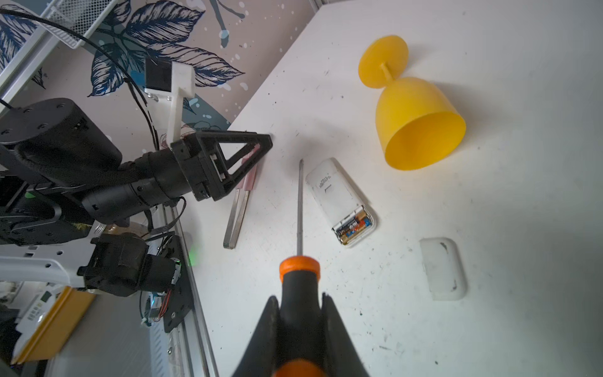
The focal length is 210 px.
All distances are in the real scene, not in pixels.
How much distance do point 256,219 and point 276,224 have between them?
5.4 centimetres

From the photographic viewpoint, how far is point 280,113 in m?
0.51

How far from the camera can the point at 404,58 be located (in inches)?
12.64

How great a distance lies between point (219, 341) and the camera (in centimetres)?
32.5

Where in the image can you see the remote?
(339, 195)

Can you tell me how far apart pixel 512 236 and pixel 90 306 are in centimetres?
96.5

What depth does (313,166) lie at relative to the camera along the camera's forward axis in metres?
0.37

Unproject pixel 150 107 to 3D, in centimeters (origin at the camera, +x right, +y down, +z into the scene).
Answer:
(-17.0, -8.2, 23.8)

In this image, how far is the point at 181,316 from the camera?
0.38 m

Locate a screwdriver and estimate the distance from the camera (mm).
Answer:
(299,265), 90 mm

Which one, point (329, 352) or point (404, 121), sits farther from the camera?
point (404, 121)

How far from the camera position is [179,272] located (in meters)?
0.44

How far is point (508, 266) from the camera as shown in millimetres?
187

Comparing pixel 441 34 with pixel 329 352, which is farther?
pixel 441 34

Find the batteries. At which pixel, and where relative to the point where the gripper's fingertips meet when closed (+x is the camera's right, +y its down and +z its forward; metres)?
(354,227), offset (0.069, -0.001, 0.175)

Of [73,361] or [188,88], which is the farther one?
[73,361]

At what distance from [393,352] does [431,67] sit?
14.08 inches

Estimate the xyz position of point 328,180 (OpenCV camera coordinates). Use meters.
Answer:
(0.042, -0.007, 0.320)

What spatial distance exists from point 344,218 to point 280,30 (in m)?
0.63

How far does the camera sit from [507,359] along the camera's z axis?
0.17m
